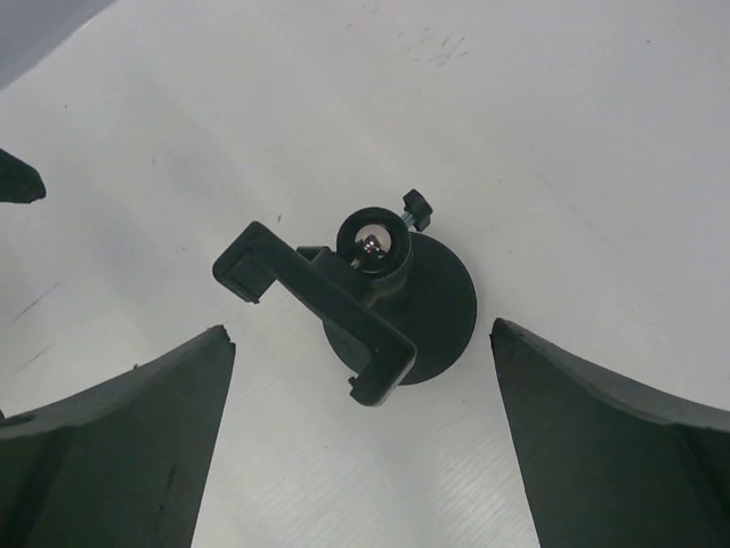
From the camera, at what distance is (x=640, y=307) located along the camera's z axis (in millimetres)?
307

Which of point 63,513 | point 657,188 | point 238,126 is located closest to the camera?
point 63,513

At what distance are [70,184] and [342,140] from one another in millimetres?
246

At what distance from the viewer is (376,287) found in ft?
0.52

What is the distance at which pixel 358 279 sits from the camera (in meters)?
0.15

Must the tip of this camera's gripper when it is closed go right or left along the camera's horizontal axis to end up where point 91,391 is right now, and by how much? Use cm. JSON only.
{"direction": "left", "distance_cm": 5.6}

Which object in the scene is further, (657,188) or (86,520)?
(657,188)

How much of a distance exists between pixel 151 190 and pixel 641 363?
40.1 cm

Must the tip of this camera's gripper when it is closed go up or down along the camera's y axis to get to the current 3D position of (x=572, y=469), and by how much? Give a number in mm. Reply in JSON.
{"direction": "down", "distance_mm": 22}

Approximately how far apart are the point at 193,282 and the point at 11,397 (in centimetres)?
17.4

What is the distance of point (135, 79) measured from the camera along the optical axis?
0.41m

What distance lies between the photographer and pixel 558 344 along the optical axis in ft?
1.01

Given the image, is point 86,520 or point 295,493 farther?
point 295,493

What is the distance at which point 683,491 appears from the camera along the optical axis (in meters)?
0.06

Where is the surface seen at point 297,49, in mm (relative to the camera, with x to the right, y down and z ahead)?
(-61, -203, 389)

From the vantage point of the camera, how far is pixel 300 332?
334 mm

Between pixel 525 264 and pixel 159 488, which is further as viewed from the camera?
pixel 525 264

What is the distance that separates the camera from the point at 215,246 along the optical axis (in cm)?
35.8

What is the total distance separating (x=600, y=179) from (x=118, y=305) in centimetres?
38.9

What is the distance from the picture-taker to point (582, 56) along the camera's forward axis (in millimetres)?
353

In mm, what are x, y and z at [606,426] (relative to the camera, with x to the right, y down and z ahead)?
(43, 26, 79)

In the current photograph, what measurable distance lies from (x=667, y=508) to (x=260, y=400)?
29.4 cm

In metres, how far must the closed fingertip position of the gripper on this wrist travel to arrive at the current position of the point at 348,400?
0.18

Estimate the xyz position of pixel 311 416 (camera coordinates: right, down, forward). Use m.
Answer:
(-0.039, 0.098, 0.320)

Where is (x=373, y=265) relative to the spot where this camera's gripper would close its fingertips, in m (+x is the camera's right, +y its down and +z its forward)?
(0.004, -0.023, 0.007)

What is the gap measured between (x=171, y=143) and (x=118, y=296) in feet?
0.45

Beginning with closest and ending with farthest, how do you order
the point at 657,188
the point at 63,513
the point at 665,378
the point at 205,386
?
1. the point at 63,513
2. the point at 205,386
3. the point at 665,378
4. the point at 657,188
